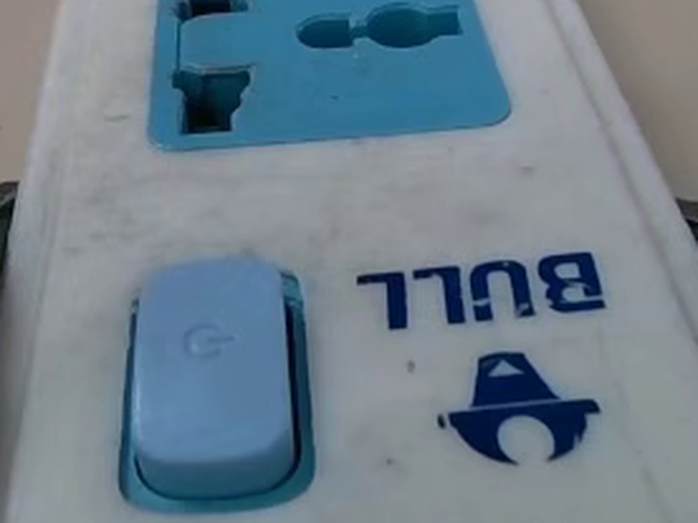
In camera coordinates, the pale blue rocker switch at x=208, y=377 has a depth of 0.07 m.
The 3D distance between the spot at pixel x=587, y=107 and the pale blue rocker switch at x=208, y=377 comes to 0.04 m.
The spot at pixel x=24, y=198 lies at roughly 0.08 m from the camera.
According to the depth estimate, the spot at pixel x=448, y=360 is 0.07 m from the camera.
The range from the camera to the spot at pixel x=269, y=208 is 0.08 m.
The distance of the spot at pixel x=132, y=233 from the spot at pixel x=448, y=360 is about 0.03 m.
